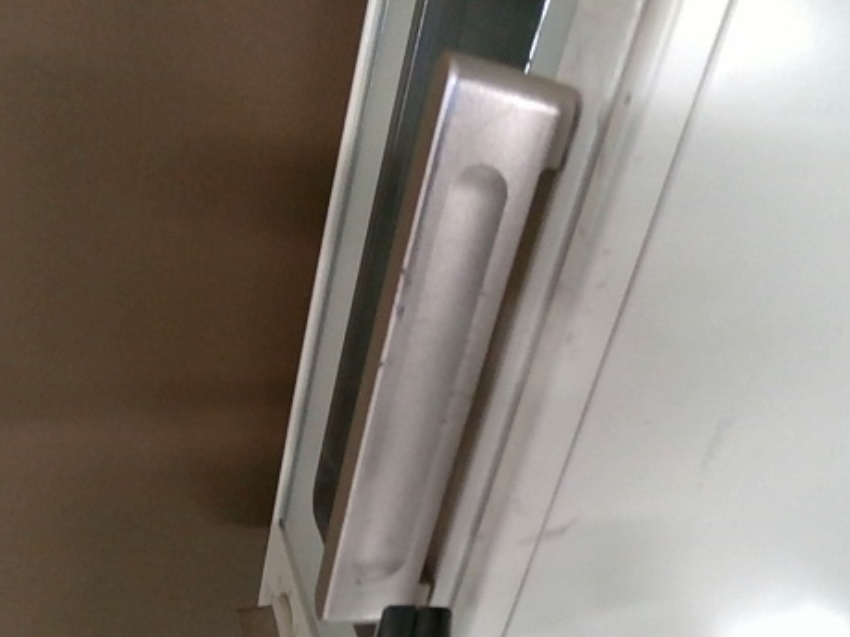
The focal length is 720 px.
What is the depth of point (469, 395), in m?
0.157
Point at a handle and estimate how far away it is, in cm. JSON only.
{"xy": [497, 124], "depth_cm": 13.3}
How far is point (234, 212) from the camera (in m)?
0.300
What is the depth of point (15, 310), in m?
0.282
